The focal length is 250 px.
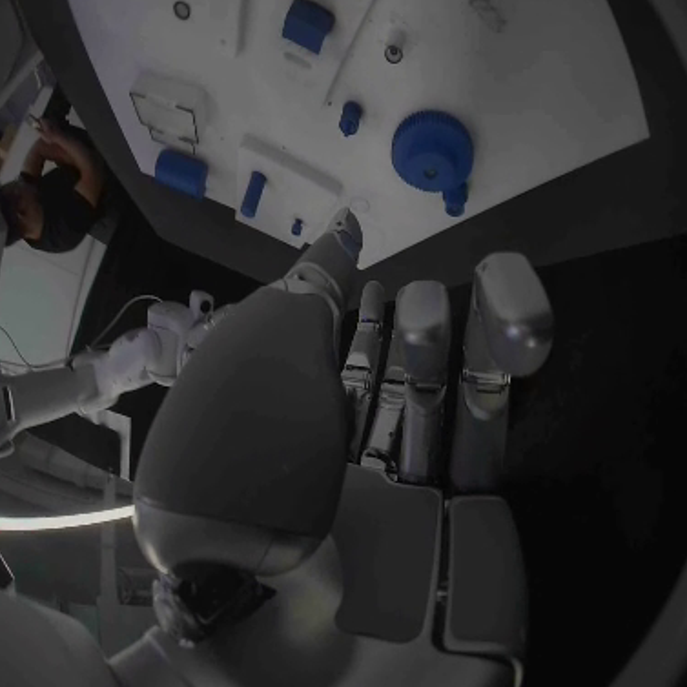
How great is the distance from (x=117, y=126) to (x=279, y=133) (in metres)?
0.24

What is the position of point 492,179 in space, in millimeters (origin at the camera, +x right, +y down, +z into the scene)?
(124, -102, 165)

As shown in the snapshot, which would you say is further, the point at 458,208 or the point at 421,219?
the point at 421,219

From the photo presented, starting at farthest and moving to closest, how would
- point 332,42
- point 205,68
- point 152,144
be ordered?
point 152,144 > point 205,68 > point 332,42

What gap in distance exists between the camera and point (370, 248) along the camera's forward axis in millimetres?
339

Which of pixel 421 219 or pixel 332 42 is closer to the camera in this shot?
pixel 332 42

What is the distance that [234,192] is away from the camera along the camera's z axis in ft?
0.91

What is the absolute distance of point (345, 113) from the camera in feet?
0.47

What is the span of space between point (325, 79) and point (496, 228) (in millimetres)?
201

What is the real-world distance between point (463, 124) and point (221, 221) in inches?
15.33

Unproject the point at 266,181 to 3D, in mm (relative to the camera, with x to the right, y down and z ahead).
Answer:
(-77, -134, 226)

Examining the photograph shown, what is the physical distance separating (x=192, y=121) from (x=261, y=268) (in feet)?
1.35

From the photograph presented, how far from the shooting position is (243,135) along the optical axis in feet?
0.61

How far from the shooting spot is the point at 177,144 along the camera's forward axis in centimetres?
19.0

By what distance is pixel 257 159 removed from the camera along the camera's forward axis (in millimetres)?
198

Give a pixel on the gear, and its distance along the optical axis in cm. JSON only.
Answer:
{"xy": [427, 152], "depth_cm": 14.6}

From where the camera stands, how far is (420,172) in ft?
0.54

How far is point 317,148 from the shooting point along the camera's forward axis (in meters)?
0.19
